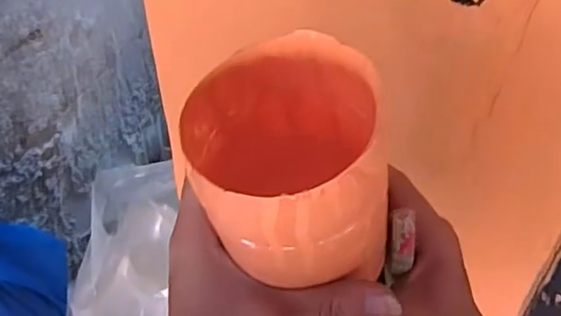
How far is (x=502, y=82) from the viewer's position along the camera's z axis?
45.0 cm

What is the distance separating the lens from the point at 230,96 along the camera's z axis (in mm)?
280

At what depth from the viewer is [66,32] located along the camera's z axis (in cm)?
121.1

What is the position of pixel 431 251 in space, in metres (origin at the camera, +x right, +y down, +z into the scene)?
(0.084, 0.052, 0.325)

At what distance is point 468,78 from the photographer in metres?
0.46

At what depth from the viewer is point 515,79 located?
44.4cm

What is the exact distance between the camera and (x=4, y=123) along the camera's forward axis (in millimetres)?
1104

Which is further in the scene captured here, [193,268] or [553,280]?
[553,280]

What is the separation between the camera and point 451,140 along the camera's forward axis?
0.51 metres

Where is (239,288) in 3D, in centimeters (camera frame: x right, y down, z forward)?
(-2.0, 6.3, 27.8)

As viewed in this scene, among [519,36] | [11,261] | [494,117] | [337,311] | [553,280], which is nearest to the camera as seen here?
[337,311]

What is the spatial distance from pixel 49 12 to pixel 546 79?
1.00 m

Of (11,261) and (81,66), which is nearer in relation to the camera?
(11,261)

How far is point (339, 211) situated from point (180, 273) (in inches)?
4.08

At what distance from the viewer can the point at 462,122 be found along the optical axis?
489 mm

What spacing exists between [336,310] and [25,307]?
33.64 inches

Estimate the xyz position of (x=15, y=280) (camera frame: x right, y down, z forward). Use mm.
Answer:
(-435, 202, 954)

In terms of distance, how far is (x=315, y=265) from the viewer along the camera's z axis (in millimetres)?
257

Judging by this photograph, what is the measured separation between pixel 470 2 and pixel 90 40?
1.07m

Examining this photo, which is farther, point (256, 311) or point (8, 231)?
point (8, 231)

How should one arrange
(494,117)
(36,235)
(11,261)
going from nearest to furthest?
1. (494,117)
2. (11,261)
3. (36,235)

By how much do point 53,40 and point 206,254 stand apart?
103.3 cm

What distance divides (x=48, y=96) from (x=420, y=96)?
0.94 meters
